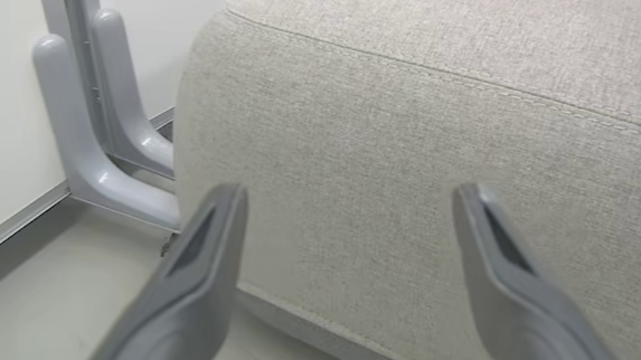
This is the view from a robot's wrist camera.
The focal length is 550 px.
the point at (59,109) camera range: 0.585 m
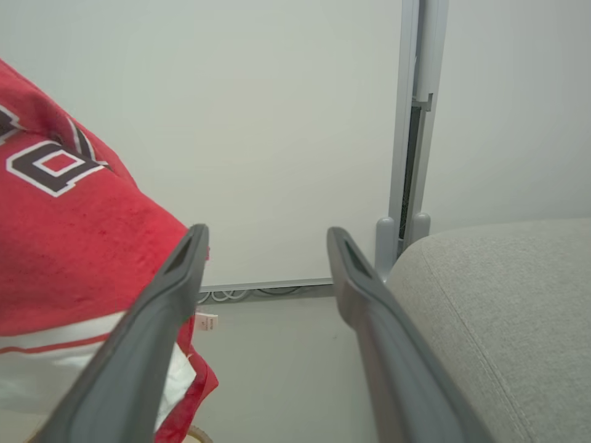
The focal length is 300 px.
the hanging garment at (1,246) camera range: 0.106 m
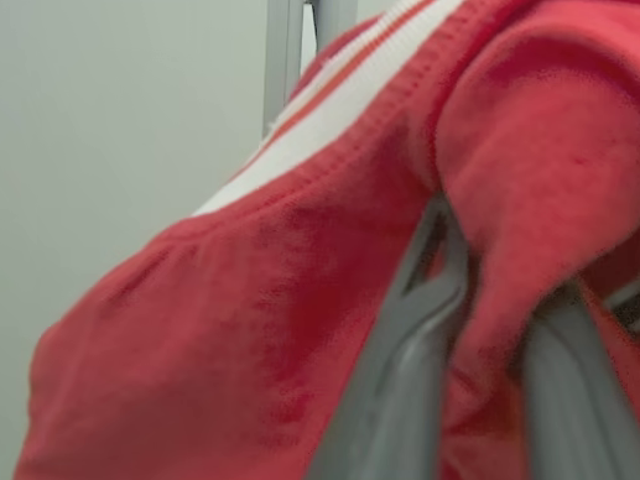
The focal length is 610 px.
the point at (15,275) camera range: 0.602 m
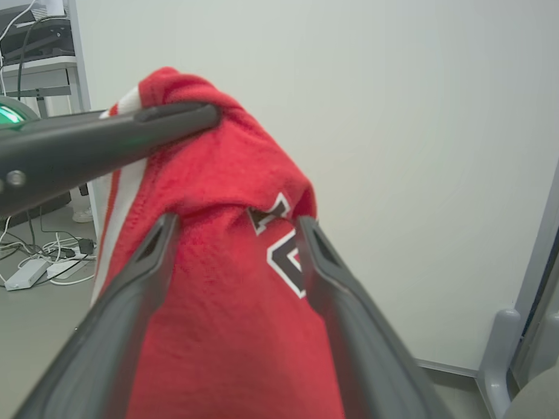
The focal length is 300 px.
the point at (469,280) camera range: 0.609 m
